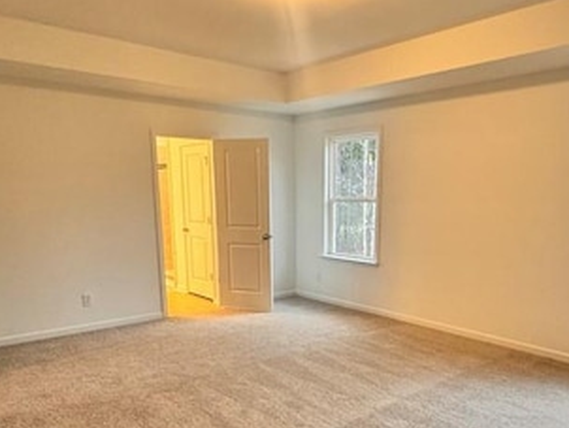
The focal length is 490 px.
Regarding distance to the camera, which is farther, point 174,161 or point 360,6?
point 174,161

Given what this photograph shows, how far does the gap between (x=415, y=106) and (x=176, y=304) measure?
362 centimetres

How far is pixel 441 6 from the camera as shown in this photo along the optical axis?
3.60 meters

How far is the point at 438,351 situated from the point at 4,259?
3887 millimetres

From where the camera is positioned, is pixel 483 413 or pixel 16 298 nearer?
pixel 483 413

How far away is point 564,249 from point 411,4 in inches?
86.1

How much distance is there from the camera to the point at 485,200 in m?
4.40

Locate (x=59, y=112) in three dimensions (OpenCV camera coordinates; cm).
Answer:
(-197, -84, 484)

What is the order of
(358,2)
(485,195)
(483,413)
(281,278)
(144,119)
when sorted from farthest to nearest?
(281,278) → (144,119) → (485,195) → (358,2) → (483,413)

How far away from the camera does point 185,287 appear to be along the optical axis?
276 inches

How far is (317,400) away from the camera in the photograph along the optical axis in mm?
3145

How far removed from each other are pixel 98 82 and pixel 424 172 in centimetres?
307

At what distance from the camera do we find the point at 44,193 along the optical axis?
4.76m

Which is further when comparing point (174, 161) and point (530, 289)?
point (174, 161)

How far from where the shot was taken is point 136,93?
5.17 meters

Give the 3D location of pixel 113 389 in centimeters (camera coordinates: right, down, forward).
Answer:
(-118, 124, 343)

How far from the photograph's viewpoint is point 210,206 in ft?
20.4

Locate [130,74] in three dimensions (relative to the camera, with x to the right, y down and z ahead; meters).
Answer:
(-1.27, -1.12, 4.60)

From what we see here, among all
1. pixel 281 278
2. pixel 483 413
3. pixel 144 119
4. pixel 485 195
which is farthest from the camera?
pixel 281 278

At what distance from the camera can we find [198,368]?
12.6ft

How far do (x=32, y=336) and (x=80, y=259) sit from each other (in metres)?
0.83

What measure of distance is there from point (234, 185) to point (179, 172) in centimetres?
133

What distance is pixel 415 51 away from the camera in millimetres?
4266
